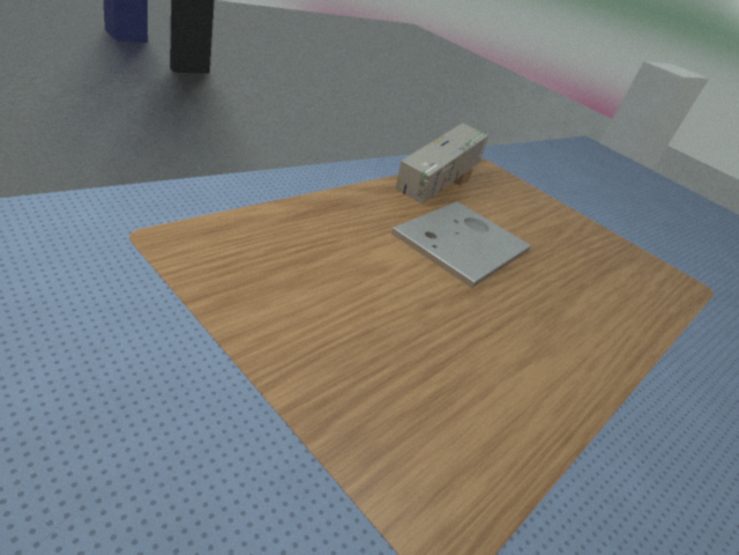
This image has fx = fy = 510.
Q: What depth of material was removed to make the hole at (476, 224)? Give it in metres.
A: 0.006
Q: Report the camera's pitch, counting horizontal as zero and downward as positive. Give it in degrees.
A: 35
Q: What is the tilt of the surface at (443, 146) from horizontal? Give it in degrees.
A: 11
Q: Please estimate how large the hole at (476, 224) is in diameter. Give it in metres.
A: 0.037
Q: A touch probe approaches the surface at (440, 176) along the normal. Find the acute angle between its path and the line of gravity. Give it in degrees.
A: 89
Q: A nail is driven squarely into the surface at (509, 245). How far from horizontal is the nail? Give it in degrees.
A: 90
